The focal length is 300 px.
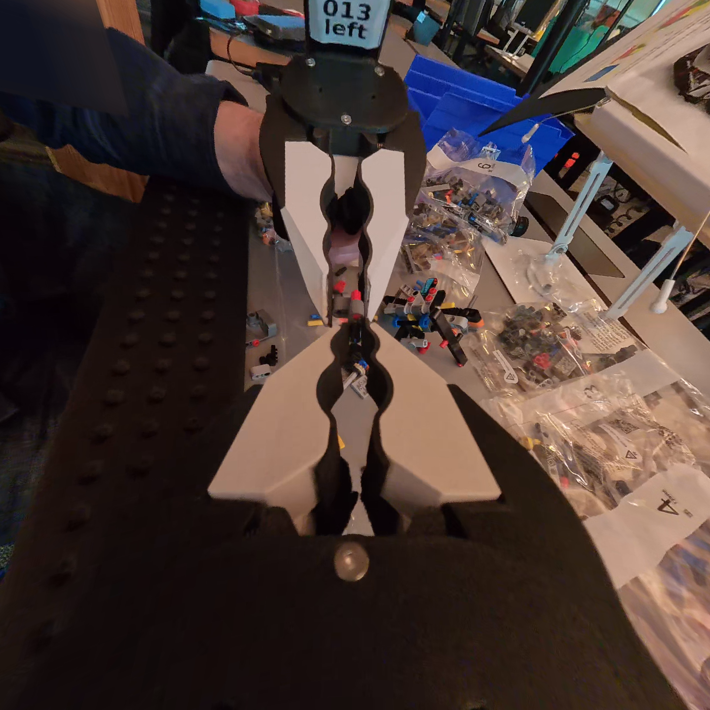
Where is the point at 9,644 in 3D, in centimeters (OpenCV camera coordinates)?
(-14.0, 11.8, 12.1)

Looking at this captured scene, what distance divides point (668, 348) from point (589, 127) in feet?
1.027

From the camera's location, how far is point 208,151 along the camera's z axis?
26.6cm

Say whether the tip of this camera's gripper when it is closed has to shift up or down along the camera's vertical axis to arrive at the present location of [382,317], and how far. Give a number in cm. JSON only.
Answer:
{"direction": "up", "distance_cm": 2.3}

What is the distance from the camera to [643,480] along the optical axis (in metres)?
0.254

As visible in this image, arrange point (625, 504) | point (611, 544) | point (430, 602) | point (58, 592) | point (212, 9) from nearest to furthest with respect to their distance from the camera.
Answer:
1. point (430, 602)
2. point (58, 592)
3. point (611, 544)
4. point (625, 504)
5. point (212, 9)

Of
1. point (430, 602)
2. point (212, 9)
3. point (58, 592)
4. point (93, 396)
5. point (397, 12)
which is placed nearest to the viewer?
point (430, 602)

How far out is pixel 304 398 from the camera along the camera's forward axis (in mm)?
89

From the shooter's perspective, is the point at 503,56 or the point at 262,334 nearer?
the point at 262,334

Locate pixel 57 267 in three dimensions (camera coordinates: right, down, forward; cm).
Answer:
(-35.1, -10.3, 35.1)

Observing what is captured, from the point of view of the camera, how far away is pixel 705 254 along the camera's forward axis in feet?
4.858

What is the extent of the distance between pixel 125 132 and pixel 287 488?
34.7 centimetres

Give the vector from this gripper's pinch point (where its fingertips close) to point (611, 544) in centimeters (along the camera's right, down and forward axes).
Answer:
(18.6, 15.3, 6.4)

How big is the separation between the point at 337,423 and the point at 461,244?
31.3 cm

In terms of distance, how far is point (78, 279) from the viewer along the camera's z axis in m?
0.363

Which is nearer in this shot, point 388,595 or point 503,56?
point 388,595

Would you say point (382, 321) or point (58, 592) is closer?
point (58, 592)

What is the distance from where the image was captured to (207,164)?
27.4 centimetres

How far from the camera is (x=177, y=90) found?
0.249 metres

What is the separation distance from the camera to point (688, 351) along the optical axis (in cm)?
42.8

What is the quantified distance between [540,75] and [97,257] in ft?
4.070

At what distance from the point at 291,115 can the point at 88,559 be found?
24.6 cm

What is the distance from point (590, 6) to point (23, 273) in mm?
7028

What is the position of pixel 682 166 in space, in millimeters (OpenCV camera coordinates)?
(270, -155, 246)

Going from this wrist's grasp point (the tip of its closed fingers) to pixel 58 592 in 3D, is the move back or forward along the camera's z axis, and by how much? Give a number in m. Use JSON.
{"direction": "back", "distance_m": 0.021}

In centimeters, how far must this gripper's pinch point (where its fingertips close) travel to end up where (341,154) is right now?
11.2

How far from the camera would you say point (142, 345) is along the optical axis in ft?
0.668
